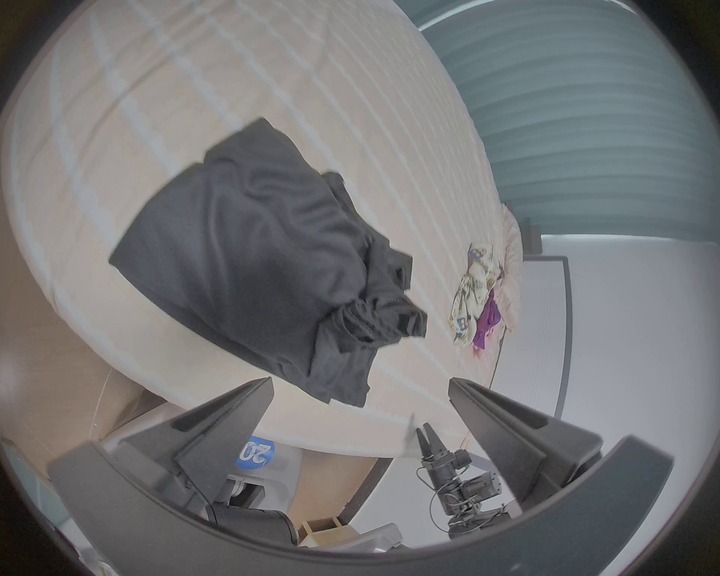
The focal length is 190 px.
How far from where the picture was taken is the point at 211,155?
4.79 inches

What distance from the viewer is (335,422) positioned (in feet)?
0.789

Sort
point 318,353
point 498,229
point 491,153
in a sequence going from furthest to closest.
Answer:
point 491,153, point 498,229, point 318,353

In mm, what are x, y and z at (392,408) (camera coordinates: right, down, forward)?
(61, 226, 327)

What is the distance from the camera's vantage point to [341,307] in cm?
20.1

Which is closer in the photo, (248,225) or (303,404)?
(248,225)

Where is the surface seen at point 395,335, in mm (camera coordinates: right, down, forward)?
(41, 54, 216)

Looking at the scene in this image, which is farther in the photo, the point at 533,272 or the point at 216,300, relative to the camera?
the point at 533,272

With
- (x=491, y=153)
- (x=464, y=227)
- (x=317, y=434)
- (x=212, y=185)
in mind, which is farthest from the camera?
(x=491, y=153)

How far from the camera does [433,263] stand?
1.304ft

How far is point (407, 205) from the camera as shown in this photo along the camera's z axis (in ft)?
1.078

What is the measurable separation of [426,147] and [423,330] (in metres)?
0.416

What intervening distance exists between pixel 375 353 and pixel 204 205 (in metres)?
0.271

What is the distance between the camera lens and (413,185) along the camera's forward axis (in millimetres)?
340

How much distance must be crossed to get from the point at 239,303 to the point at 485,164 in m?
1.198

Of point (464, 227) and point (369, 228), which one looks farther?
point (464, 227)

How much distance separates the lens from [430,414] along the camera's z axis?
446 mm

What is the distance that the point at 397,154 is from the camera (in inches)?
12.11

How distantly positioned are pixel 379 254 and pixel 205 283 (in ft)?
0.610

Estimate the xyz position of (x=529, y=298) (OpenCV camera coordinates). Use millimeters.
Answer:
(1142, 67, 1051)

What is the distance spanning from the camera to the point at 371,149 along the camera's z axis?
0.869 ft

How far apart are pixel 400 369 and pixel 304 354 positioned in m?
0.213

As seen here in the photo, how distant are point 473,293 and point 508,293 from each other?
570 mm
